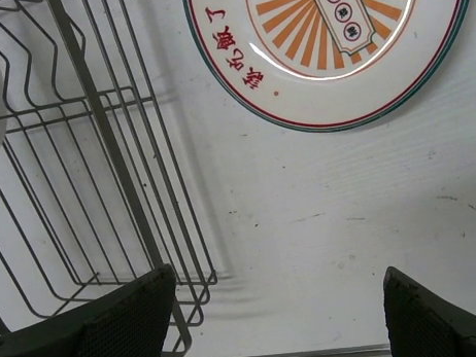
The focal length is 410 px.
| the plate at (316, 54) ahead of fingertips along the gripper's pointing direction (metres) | 0.21 |
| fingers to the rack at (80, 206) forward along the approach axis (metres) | 0.24 |
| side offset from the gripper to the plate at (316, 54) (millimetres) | right: 21 |
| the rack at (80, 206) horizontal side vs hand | left |
